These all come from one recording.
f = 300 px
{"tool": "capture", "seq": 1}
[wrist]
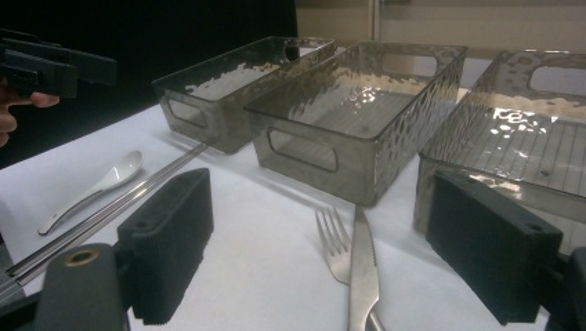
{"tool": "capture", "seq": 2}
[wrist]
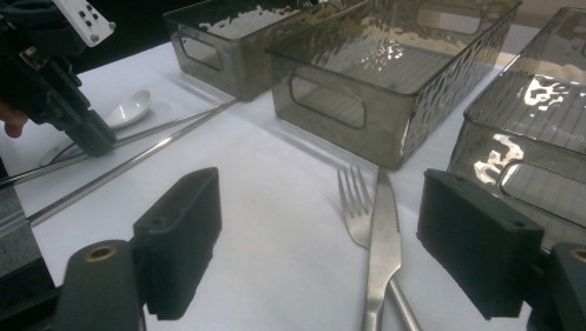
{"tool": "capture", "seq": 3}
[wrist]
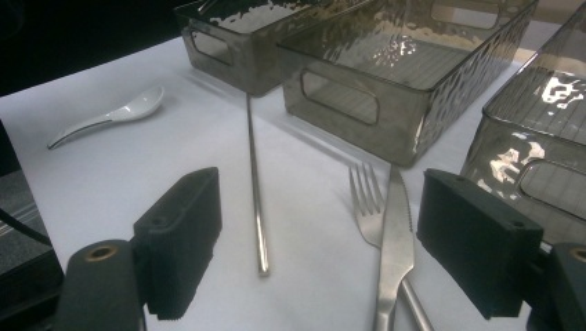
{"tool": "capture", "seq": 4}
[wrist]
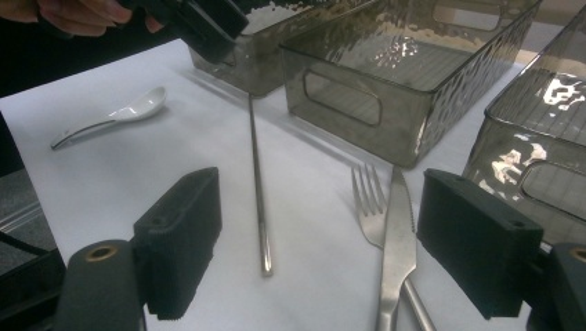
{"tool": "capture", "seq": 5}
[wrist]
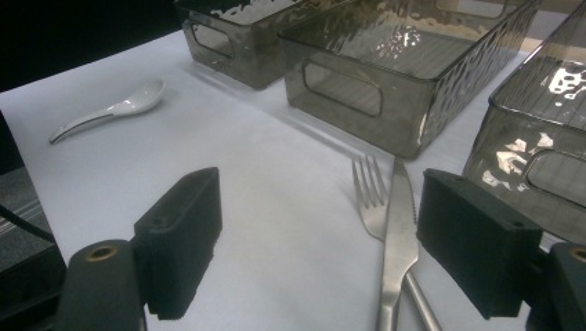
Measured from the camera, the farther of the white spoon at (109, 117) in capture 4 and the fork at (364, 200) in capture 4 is the white spoon.
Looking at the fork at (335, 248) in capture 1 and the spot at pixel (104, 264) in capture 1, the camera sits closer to the spot at pixel (104, 264) in capture 1.
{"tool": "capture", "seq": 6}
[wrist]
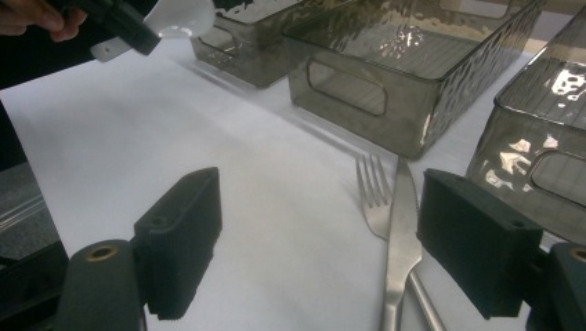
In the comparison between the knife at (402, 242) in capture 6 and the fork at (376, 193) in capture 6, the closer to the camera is the knife.
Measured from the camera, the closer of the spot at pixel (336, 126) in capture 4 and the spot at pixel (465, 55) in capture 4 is the spot at pixel (336, 126) in capture 4.
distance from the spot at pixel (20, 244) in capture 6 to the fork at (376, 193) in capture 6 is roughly 137.3 cm
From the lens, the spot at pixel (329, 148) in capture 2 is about 29.2 cm away.
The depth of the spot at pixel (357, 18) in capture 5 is 35.3 cm.
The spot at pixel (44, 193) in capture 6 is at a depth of 26.6 cm.
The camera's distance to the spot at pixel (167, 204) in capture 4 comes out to 7.3 cm.
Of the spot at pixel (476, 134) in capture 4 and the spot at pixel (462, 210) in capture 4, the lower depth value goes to the spot at pixel (462, 210) in capture 4.
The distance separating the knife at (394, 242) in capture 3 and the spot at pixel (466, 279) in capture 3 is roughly 12.5 cm.
